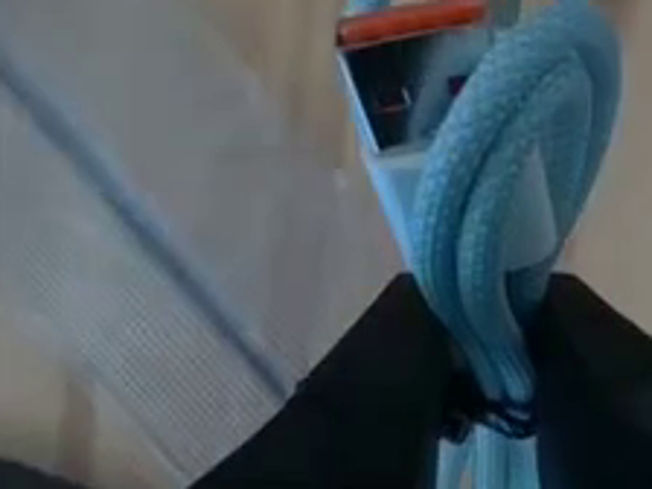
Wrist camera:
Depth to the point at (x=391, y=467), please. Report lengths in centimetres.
6.5 centimetres, roughly.
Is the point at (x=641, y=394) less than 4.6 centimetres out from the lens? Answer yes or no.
No
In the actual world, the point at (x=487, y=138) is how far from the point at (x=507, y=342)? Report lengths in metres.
They're about 0.021 metres apart.
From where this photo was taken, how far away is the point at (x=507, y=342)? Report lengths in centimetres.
Roughly 9.5 centimetres from the viewpoint.
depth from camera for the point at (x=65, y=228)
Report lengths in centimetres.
Roughly 31.1 centimetres.
